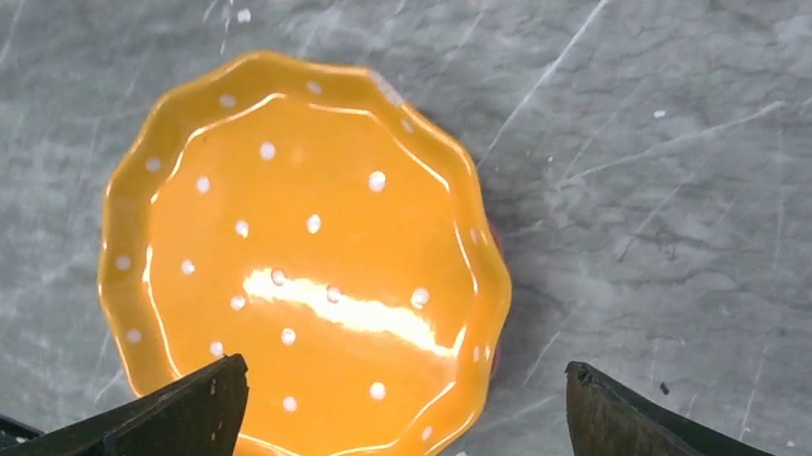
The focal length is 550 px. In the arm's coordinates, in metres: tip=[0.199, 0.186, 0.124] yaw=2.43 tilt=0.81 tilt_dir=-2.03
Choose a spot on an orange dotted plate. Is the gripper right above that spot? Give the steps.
Orange dotted plate: at (299, 253)
Spot straight below the gripper: (459, 329)
Error right in the image ≈ -0.074 m
Error up in the image ≈ 0.031 m
Image right, in the arm's axes = (cos(yaw), sin(yaw)) = (cos(2.43), sin(2.43)) = (-0.757, 0.653)
Image up, in the arm's axes = (-sin(yaw), cos(yaw)) = (-0.653, -0.757)
Move = error right × image right + error up × image up = -0.074 × (-0.757, 0.653) + 0.031 × (-0.653, -0.757) = (0.036, -0.072) m
New position = tip + move = (0.199, 0.186) + (0.036, -0.072) = (0.235, 0.114) m
Distance to move = √(0.036² + (-0.072)²) = 0.080 m
Lined up (within 0.02 m)? 0.080 ≥ 0.02, so no
